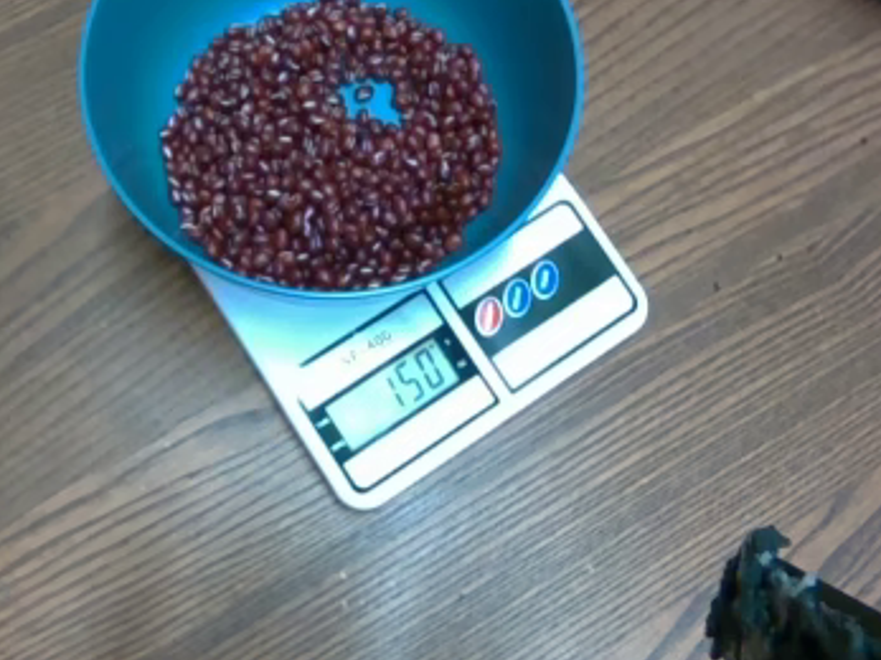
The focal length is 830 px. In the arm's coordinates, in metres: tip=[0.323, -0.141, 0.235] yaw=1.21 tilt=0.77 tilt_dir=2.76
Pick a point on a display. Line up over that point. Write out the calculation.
Display: at (394, 379)
Going straight down, the gripper lands at: (320, 575)
Error right in the image: about 0.027 m
Error up in the image: about 0.075 m
Image right, in the arm's axes = (cos(yaw), sin(yaw)) = (cos(1.21), sin(1.21)) = (0.353, 0.936)
Image up, in the arm's axes = (-sin(yaw), cos(yaw)) = (-0.936, 0.353)
Move = error right * image right + error up * image up = 0.027 * (0.353, 0.936) + 0.075 * (-0.936, 0.353) = (-0.061, 0.052) m
Target = tip + move = (0.323, -0.141) + (-0.061, 0.052) = (0.262, -0.089) m
Distance to move = sqrt((-0.061)^2 + 0.052^2) = 0.080 m
Lined up already (within 0.02 m)? 0.080 >= 0.02, so no
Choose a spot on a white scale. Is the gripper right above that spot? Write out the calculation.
White scale: at (569, 323)
Going straight down, the gripper lands at: (320, 575)
Error right in the image: about 0.100 m
Error up in the image: about 0.100 m
Image right, in the arm's axes = (cos(yaw), sin(yaw)) = (cos(1.21), sin(1.21)) = (0.353, 0.936)
Image up, in the arm's axes = (-sin(yaw), cos(yaw)) = (-0.936, 0.353)
Move = error right * image right + error up * image up = 0.100 * (0.353, 0.936) + 0.100 * (-0.936, 0.353) = (-0.058, 0.129) m
Target = tip + move = (0.323, -0.141) + (-0.058, 0.129) = (0.265, -0.012) m
Distance to move = sqrt((-0.058)^2 + 0.129^2) = 0.141 m
Lined up (within 0.02 m)? 0.141 >= 0.02, so no
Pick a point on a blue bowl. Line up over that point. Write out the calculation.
Blue bowl: at (125, 29)
Going straight down, the gripper lands at: (320, 575)
Error right in the image: about -0.074 m
Error up in the image: about 0.185 m
Image right, in the arm's axes = (cos(yaw), sin(yaw)) = (cos(1.21), sin(1.21)) = (0.353, 0.936)
Image up, in the arm's axes = (-sin(yaw), cos(yaw)) = (-0.936, 0.353)
Move = error right * image right + error up * image up = -0.074 * (0.353, 0.936) + 0.185 * (-0.936, 0.353) = (-0.199, -0.004) m
Target = tip + move = (0.323, -0.141) + (-0.199, -0.004) = (0.124, -0.145) m
Distance to move = sqrt((-0.199)^2 + (-0.004)^2) = 0.199 m
Lined up already (within 0.02 m)? 0.199 >= 0.02, so no
